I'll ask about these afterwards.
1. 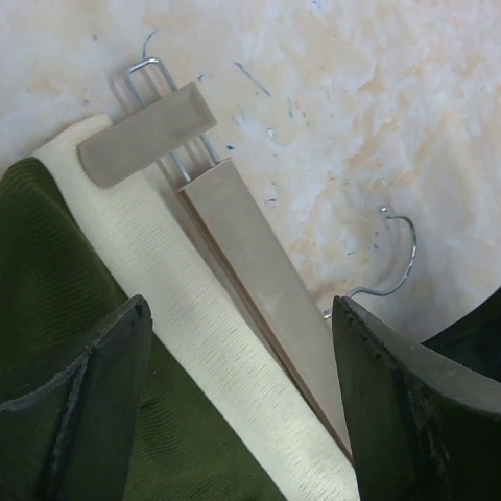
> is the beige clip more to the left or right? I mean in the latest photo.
left
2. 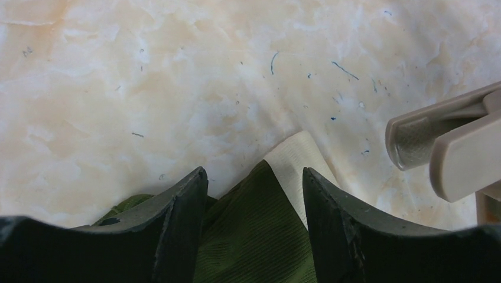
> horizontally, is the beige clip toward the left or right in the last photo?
right
